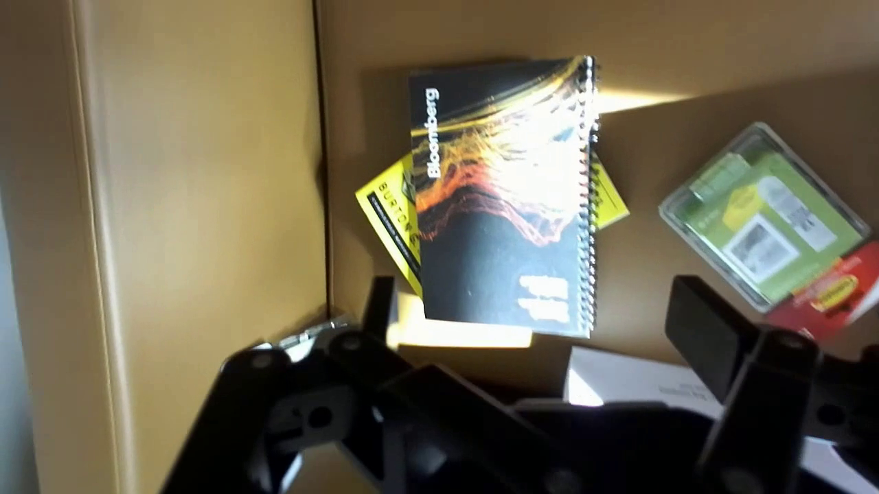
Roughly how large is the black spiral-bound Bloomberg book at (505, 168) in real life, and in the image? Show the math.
Physical size ~ 22.1 cm
Edges: (502, 65), (510, 324)
Size in the image = sqrt((510 - 502)**2 + (324 - 65)**2) = 259 px
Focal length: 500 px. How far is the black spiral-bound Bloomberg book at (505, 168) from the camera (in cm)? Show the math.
Depth = focal length * physical size / size in the image = 500 * 22.1 / 259 = 42.7 cm
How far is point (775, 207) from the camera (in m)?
0.385
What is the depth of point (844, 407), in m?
0.112
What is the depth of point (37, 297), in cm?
36.9
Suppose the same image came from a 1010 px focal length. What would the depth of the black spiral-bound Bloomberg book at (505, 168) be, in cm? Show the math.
Depth = focal length * physical size / size in the image = 1010 * 22.1 / 259 = 86.2 cm
